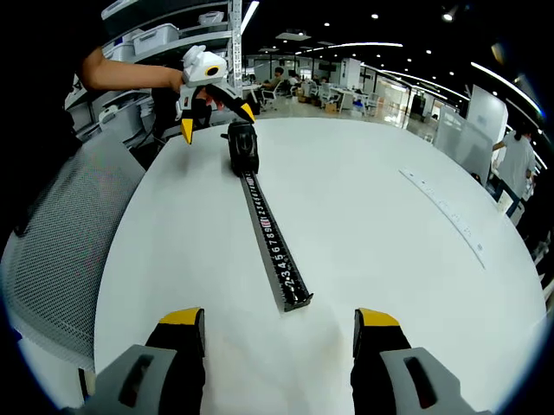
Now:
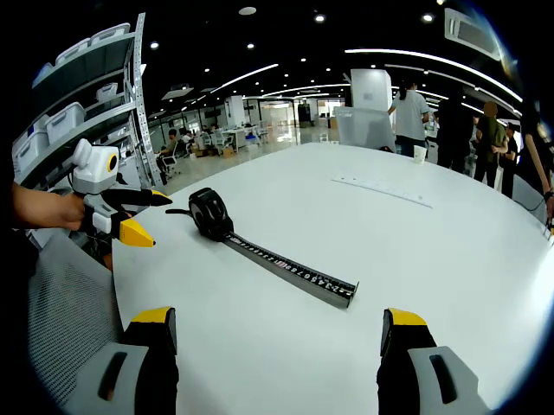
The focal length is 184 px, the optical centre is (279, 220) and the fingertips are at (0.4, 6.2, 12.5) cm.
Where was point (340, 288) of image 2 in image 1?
[294, 285]
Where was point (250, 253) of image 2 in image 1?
[250, 199]
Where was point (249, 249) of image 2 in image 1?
[253, 194]
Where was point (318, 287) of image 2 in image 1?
[273, 269]
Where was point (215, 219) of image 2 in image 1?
[241, 153]
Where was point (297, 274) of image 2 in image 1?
[268, 242]
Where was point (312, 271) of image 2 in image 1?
[285, 247]
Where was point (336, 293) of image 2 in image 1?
[283, 288]
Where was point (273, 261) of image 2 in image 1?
[261, 216]
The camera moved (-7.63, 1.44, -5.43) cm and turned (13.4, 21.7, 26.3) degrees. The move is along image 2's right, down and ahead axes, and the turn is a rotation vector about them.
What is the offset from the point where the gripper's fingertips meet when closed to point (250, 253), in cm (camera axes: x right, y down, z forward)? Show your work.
Match in image 1: (250, 199)
Lens distortion: small
Without the rotation = (250, 199) rotated by (-13.4, -21.7, -26.3) degrees = (174, 277)
Parallax in x = 174 - 250 = -76 px
Pixels from centre = 174 - 279 = -105 px
Depth = (focal length * move right - pixels from centre * move ahead) / parallax = (184 * (-7.63) - (-105) * (-5.43)) / (-76) = (-1403.92 - 570.15) / (-76) = -1974.07 / (-76) = 26.0 cm
Right of the camera: about -4.2 cm
Down from the camera: about 4.8 cm
Offset = (right, down, depth) - fingertips = (-4.2, 4.8, 26.0) - (0.4, 6.2, 12.5) = (-4.6, -1.4, 13.5) cm
Between the fingers? no
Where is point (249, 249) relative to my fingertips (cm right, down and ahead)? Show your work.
Match in image 1: (253, 194)
Lens distortion: small
Without the rotation = (253, 194) rotated by (-13.4, -21.7, -26.3) degrees = (176, 270)
Parallax in x = 176 - 249 = -73 px
Pixels from centre = 176 - 279 = -103 px
Depth = (focal length * move right - pixels from centre * move ahead) / parallax = (184 * (-7.63) - (-103) * (-5.43)) / (-73) = (-1403.92 - 559.29) / (-73) = -1963.21 / (-73) = 26.9 cm
Right of the camera = (x - centre x) * depth / focal length = (249 - 279) * 26.9 / 184 = -4.4 cm
Down from the camera = (y - centre y) * depth / focal length = (249 - 220) * 26.9 / 184 = 4.2 cm
Offset = (right, down, depth) - fingertips = (-4.4, 4.2, 26.9) - (0.4, 6.2, 12.5) = (-4.8, -2.0, 14.4) cm
Between the fingers? no
